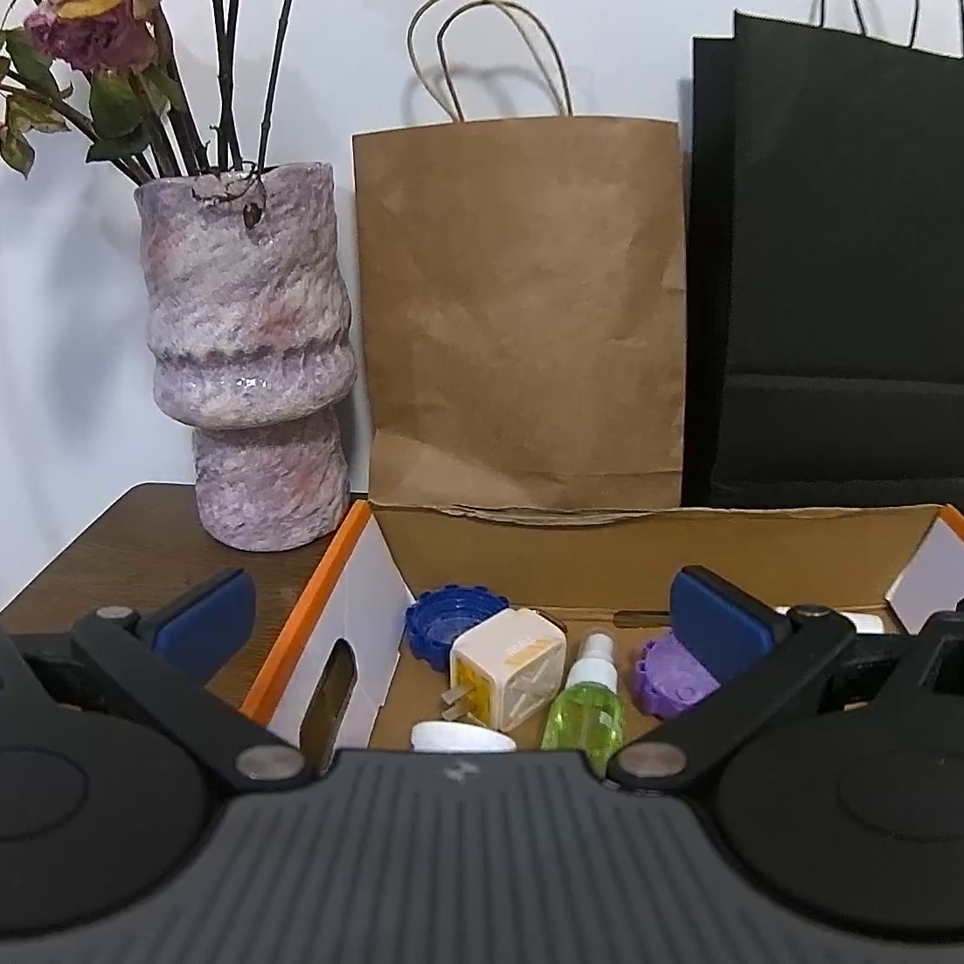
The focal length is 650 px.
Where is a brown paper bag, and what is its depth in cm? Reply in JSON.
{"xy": [523, 279], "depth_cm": 38.0}
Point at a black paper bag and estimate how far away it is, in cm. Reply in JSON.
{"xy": [877, 244], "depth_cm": 30.1}
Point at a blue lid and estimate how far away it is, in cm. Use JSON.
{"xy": [450, 611], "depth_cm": 31.9}
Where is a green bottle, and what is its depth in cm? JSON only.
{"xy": [586, 713], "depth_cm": 24.1}
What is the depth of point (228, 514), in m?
0.402
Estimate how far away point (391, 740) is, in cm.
26.0
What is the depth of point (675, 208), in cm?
36.5
